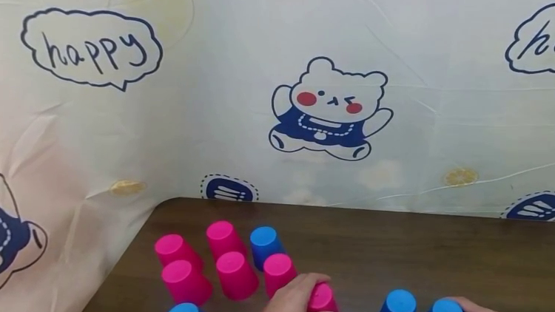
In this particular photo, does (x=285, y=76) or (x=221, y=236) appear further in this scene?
(x=221, y=236)

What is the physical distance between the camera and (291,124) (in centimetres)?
58.0

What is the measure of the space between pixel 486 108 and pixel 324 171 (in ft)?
1.01

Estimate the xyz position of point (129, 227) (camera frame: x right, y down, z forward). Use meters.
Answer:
(-0.290, 0.162, 0.772)

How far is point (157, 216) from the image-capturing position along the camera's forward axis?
2.653 ft

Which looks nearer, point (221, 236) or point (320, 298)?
point (320, 298)

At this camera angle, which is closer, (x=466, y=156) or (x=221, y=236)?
(x=466, y=156)

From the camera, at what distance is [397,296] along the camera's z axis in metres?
0.46

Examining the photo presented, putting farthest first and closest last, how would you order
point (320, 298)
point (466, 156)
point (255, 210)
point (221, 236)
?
1. point (255, 210)
2. point (221, 236)
3. point (466, 156)
4. point (320, 298)

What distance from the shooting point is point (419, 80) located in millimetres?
452

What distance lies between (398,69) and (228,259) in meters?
0.40

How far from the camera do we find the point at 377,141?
0.56m

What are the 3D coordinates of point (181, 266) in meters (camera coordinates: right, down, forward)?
(-0.145, 0.191, 0.572)

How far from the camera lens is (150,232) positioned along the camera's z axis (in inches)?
29.67

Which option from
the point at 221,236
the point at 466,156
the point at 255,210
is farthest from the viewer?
the point at 255,210

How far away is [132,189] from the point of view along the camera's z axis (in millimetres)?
728

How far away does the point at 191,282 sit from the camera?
57.5cm

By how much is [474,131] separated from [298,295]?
370 millimetres

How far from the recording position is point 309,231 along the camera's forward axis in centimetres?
69.1

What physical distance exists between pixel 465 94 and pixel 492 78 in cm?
4.1

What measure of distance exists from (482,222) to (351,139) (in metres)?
0.37

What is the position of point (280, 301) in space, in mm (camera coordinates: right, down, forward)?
(3, 198, 424)

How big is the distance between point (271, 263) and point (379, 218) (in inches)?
10.87
